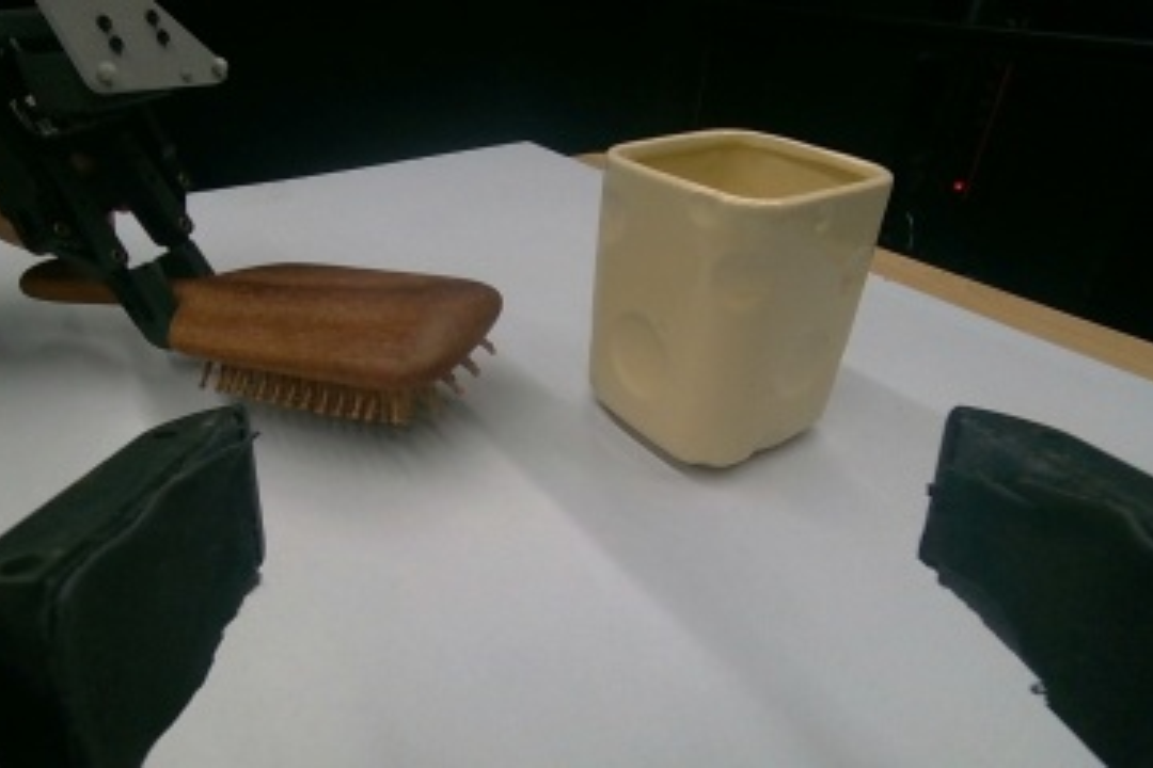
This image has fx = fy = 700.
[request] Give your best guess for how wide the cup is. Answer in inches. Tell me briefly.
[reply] About 3.9 inches, judging by the image.
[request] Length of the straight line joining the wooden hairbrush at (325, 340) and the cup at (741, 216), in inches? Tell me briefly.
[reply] Around 5.9 inches.
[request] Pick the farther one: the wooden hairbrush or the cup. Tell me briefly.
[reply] The wooden hairbrush, I'd say.
